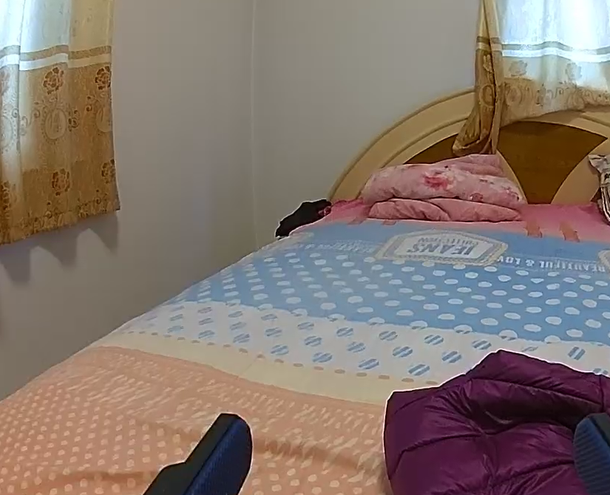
(1) distance camera the point at (80, 191)
Measure in feet. Digits only.
Solution: 4.9
(2) distance camera the point at (246, 125)
Measure in feet. Digits only.
Solution: 7.8
(3) distance camera the point at (279, 40)
Measure in feet. Digits only.
Solution: 7.3
